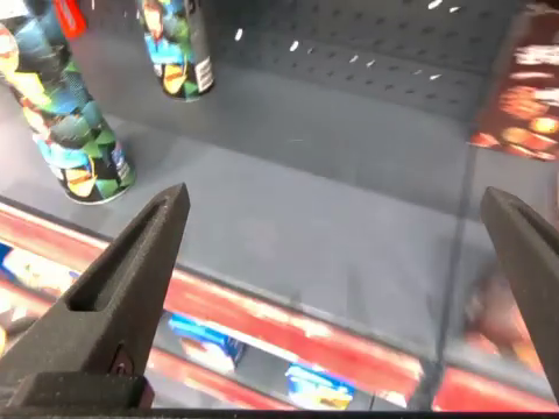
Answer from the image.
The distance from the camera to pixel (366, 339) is 29.9 centimeters.
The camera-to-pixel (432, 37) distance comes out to 39.6 centimeters.
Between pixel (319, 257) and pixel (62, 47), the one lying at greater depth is pixel (319, 257).
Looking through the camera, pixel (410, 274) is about 32.9 centimeters away.
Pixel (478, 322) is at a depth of 26.6 centimeters.
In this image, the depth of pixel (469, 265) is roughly 33.2 centimeters.
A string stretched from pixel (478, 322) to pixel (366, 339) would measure 8.5 centimeters.
